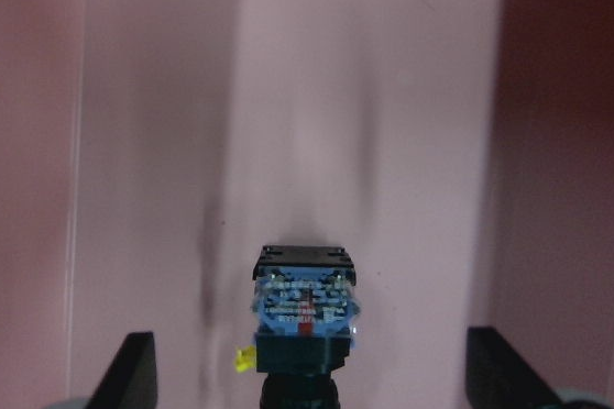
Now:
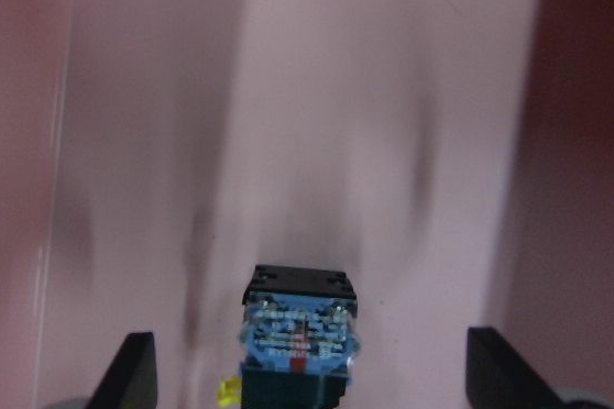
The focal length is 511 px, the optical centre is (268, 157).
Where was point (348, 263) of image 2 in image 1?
[345, 239]
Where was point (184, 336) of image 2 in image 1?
[201, 315]
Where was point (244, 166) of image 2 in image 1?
[247, 157]
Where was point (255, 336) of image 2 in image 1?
[266, 306]
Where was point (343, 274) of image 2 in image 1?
[342, 248]
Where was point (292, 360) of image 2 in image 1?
[299, 324]
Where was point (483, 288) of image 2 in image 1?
[469, 255]
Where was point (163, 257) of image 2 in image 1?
[178, 244]
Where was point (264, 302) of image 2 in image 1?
[272, 275]
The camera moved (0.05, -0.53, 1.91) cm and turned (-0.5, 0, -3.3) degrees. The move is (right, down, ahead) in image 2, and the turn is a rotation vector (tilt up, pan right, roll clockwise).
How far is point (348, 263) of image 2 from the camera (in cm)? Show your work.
In image 1: (345, 239)
Lens distortion: small
With the camera's turn undone = (345, 239) rotated by (0.5, 0, 3.3) degrees = (340, 239)
Parallax in y = 239 − 263 = -24 px
Pixels from centre = 239 − 157 = 82 px
Depth = (focal length × move down − pixels from centre × move ahead) ÷ parallax = (511 × (-0.53) − 82 × 1.91) ÷ (-24) = (-270.83 − 156.62) ÷ (-24) = -427.45 ÷ (-24) = 17.8 cm
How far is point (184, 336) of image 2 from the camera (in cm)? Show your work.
In image 1: (201, 315)
Lens distortion: small
With the camera's turn undone = (201, 315) rotated by (0.5, 0, 3.3) degrees = (192, 306)
Parallax in y = 306 − 336 = -30 px
Pixels from centre = 306 − 157 = 149 px
Depth = (focal length × move down − pixels from centre × move ahead) ÷ parallax = (511 × (-0.53) − 149 × 1.91) ÷ (-30) = (-270.83 − 284.59) ÷ (-30) = -555.42 ÷ (-30) = 18.5 cm
